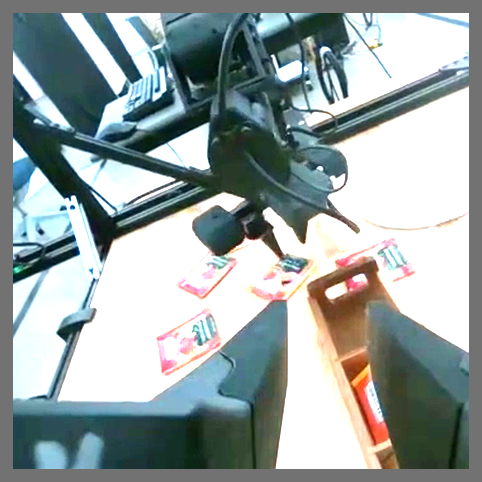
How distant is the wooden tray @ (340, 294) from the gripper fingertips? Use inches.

12.4 inches.

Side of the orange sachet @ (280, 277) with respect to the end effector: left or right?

Left.

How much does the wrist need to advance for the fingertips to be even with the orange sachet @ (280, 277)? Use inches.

14.3 inches.

